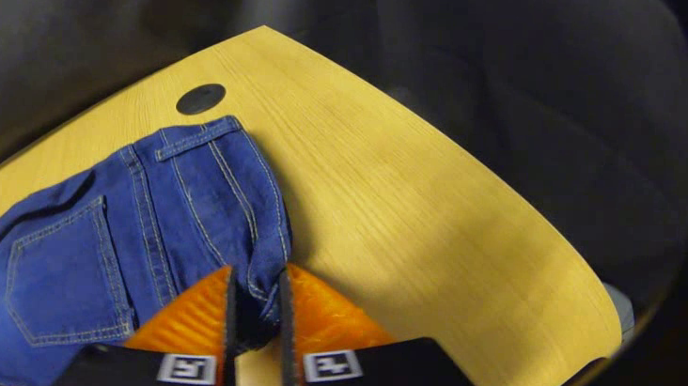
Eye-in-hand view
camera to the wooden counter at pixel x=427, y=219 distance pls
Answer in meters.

0.185 m.

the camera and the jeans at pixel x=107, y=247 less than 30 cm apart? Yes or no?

Yes.

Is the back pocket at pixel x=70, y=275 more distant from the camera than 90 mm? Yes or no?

Yes.

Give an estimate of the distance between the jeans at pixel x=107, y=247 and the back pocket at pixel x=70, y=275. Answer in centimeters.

3.8 cm.

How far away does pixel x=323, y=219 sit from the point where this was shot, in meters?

0.188 m.

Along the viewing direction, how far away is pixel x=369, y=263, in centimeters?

16.8 cm.

